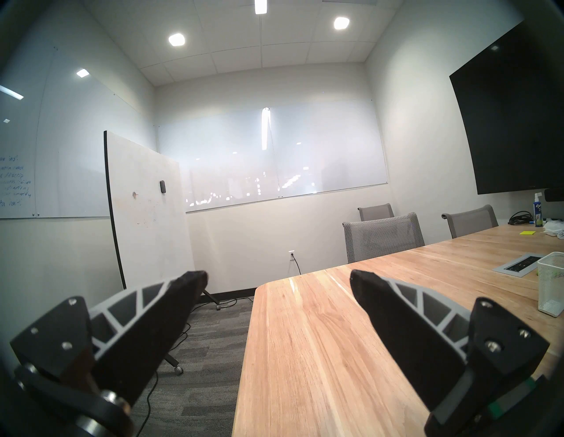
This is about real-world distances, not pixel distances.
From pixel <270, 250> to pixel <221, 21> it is 262 cm.
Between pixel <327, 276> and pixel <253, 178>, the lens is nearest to pixel <327, 276>.
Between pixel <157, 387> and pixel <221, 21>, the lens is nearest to pixel <157, 387>.
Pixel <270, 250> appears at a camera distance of 273 cm.
